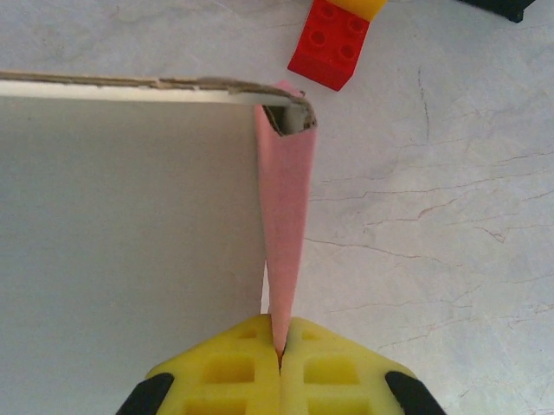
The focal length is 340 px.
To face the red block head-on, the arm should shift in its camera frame up.
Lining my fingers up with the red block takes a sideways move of 1.0 inches to the right.
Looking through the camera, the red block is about 6.6 inches away.
